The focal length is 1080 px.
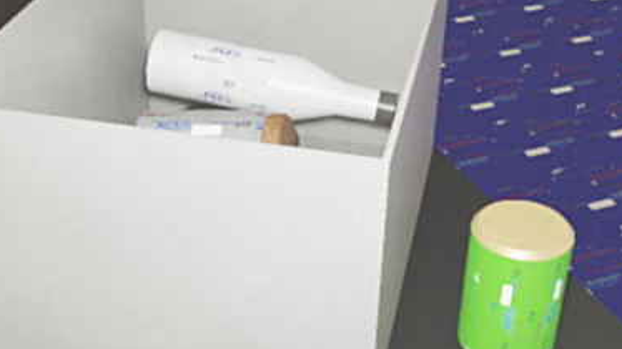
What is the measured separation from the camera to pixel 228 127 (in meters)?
0.86

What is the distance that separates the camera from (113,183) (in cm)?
68.5

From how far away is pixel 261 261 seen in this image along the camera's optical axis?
2.272 ft

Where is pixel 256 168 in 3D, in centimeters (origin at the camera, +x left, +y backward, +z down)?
(3.3, -65.6, -0.4)

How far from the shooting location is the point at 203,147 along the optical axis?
0.66 m

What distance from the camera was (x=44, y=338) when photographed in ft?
2.52

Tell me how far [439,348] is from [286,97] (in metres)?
0.28

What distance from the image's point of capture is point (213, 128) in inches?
34.10

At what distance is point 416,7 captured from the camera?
3.296ft

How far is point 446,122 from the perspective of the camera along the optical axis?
2.92m

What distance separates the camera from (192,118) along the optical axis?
878 mm

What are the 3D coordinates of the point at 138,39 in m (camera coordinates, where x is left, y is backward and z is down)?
(0.169, -1.061, -0.133)

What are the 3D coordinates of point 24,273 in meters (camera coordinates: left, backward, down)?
(0.197, -0.740, 0.068)
